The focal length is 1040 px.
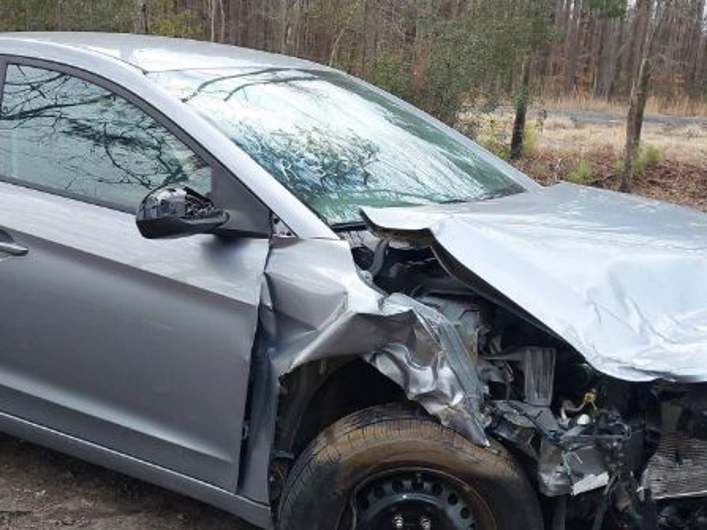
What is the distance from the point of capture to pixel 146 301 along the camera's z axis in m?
3.31

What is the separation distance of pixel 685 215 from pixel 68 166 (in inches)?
89.4

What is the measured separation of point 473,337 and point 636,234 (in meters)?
0.80

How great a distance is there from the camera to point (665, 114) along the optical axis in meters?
38.1

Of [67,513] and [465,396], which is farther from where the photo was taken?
[67,513]

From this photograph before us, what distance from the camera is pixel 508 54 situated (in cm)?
1514

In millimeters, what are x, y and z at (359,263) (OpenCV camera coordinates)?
(17, -4, 3213)

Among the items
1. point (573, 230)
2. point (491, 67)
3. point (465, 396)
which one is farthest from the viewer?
point (491, 67)

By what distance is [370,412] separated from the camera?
314 centimetres

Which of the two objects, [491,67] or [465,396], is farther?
[491,67]

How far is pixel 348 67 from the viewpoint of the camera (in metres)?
16.2

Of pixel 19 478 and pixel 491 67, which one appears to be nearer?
pixel 19 478

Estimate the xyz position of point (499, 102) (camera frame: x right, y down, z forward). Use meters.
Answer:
(2.09, -2.36, 15.58)

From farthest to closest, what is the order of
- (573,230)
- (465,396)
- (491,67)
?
(491,67), (573,230), (465,396)

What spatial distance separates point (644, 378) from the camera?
9.40 ft

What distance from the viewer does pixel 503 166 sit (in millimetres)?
4578

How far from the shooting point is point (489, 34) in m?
14.8

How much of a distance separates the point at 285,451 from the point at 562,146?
19.6 meters

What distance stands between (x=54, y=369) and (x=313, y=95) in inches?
58.2

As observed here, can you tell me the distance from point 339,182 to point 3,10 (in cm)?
1239

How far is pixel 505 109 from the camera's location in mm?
16975

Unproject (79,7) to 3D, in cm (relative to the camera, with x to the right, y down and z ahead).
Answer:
(-370, -348, 1394)

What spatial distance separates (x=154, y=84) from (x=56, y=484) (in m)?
1.60
